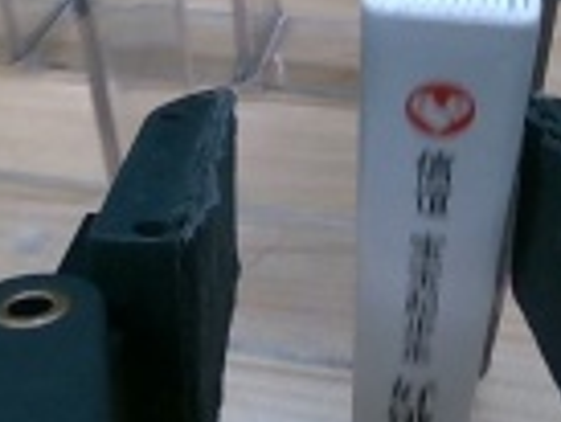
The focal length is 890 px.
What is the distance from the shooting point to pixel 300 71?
29.4cm

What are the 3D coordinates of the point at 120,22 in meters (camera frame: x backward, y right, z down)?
(-0.176, -0.032, -0.038)

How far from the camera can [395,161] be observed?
0.080 meters

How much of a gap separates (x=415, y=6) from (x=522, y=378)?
0.505 feet

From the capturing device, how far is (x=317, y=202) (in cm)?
25.0

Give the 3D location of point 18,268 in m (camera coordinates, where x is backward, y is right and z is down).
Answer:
(-0.238, -0.069, 0.015)

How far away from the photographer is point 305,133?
10.72 inches

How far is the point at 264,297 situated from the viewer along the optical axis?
227mm

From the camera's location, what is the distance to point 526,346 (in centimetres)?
21.3

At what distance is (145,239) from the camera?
2.95 inches

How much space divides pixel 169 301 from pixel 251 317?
5.79 inches

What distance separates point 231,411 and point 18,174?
10.4 centimetres

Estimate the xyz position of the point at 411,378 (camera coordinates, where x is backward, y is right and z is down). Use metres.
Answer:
(-0.099, 0.014, 0.018)

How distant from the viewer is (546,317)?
0.304ft

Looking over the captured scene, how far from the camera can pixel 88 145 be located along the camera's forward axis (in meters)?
0.275
